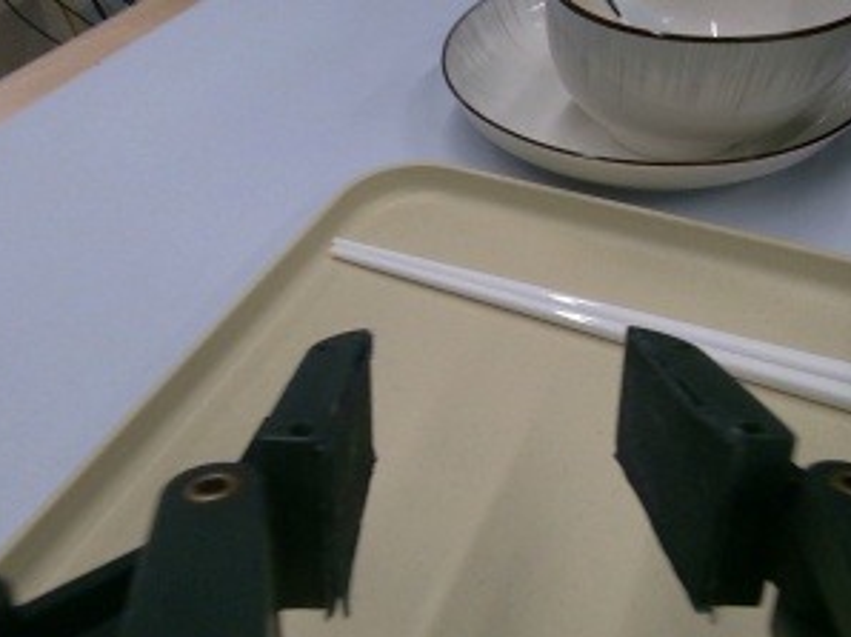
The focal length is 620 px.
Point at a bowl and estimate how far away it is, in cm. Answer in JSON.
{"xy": [692, 75], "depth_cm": 19.2}
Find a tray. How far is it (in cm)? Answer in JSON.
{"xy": [515, 584], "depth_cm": 15.3}
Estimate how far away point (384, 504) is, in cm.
17.0
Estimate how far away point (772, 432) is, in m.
0.072
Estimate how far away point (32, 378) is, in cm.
21.1
